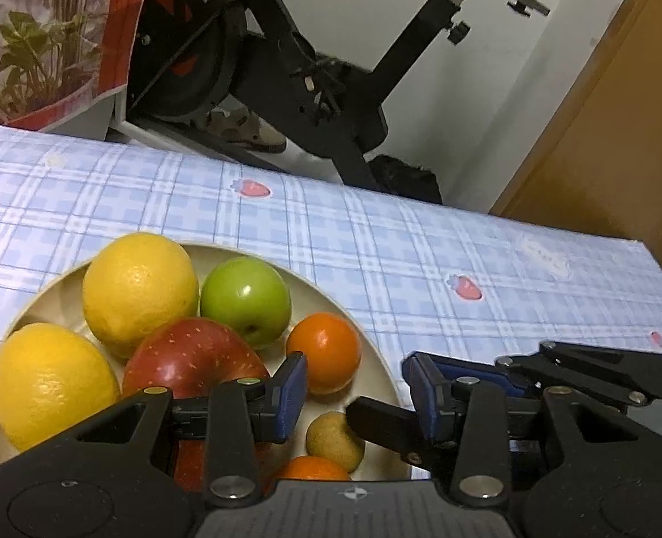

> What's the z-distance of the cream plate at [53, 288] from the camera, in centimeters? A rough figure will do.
17 centimeters
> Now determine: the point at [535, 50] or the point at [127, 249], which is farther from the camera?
The point at [535, 50]
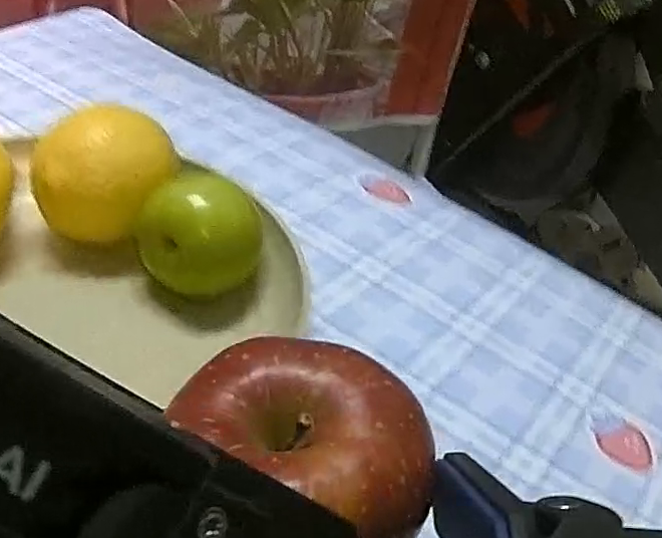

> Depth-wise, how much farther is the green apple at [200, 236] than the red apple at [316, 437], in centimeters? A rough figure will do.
13 centimeters
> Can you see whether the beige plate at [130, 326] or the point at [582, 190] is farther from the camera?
The point at [582, 190]
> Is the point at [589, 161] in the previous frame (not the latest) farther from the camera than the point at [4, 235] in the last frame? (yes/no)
Yes
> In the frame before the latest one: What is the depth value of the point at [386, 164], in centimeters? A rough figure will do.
114 centimeters
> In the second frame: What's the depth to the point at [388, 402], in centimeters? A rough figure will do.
13 centimeters
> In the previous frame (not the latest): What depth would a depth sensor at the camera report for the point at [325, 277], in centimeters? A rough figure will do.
28 centimeters
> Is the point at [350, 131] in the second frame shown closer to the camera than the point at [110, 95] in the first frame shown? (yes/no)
No
